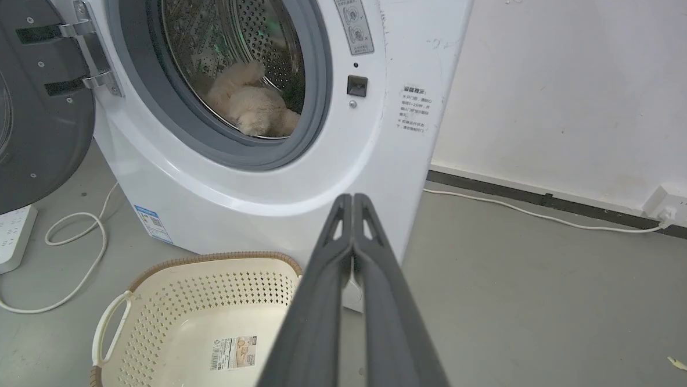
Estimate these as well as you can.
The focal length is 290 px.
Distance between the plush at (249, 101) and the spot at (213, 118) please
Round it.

About 8 centimeters

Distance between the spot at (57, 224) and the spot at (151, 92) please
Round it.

About 68 centimeters

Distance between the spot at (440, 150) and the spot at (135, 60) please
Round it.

About 78 centimeters

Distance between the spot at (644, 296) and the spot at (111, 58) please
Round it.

About 124 centimeters

